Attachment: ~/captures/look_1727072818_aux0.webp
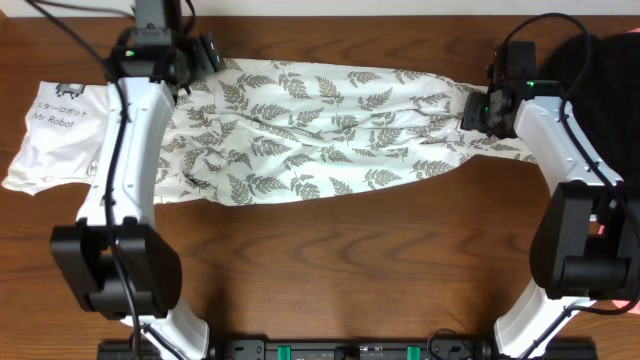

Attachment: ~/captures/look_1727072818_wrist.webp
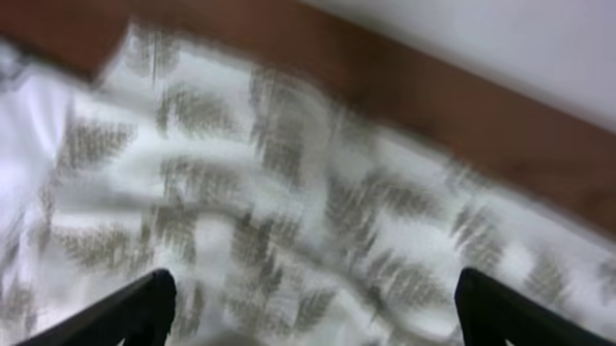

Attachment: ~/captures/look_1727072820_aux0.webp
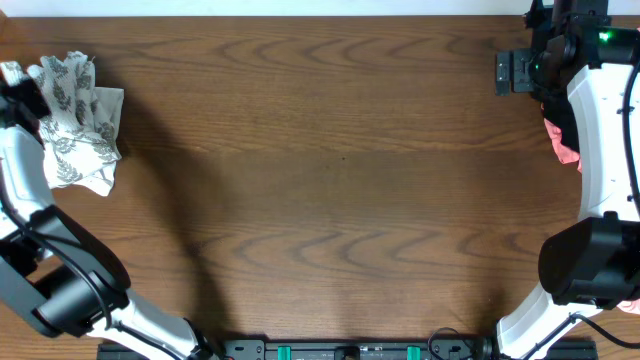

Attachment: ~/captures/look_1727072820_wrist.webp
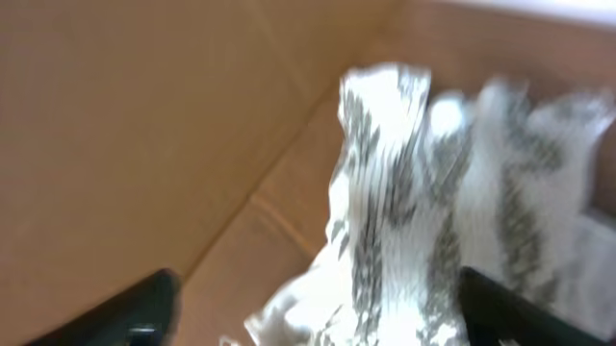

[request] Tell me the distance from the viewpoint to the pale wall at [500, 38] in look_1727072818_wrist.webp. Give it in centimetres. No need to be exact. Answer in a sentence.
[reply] The camera is separated from the pale wall at [500, 38] in look_1727072818_wrist.webp by 32cm.
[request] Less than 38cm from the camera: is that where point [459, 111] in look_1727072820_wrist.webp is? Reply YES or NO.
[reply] YES
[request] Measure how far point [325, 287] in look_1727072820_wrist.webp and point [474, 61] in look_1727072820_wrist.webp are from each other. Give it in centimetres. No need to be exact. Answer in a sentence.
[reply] distance from point [325, 287] in look_1727072820_wrist.webp to point [474, 61] in look_1727072820_wrist.webp is roughly 29cm
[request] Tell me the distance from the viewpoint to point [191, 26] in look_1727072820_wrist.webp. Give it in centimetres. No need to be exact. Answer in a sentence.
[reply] The photo places point [191, 26] in look_1727072820_wrist.webp at a depth of 24cm.
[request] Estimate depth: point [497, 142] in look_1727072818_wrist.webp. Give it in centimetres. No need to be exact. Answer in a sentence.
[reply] The distance between the lens and point [497, 142] in look_1727072818_wrist.webp is 34cm.
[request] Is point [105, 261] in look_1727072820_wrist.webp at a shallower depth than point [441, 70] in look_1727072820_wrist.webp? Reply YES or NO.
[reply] YES
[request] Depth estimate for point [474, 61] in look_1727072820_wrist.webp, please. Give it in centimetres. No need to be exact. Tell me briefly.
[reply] Point [474, 61] in look_1727072820_wrist.webp lies at roughly 34cm from the camera.
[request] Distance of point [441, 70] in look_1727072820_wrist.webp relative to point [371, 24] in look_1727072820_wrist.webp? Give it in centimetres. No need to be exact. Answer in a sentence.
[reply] Point [441, 70] in look_1727072820_wrist.webp lies at a distance from point [371, 24] in look_1727072820_wrist.webp of about 11cm.
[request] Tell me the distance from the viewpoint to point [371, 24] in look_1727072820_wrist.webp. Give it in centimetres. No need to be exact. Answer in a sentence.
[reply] Along the camera's viewing axis, point [371, 24] in look_1727072820_wrist.webp is 39cm out.
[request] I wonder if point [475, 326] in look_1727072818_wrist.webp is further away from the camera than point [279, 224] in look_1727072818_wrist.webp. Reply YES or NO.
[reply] NO
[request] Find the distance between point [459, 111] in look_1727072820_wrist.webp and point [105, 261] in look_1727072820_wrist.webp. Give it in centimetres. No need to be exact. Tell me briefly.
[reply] Point [459, 111] in look_1727072820_wrist.webp and point [105, 261] in look_1727072820_wrist.webp are 35cm apart.
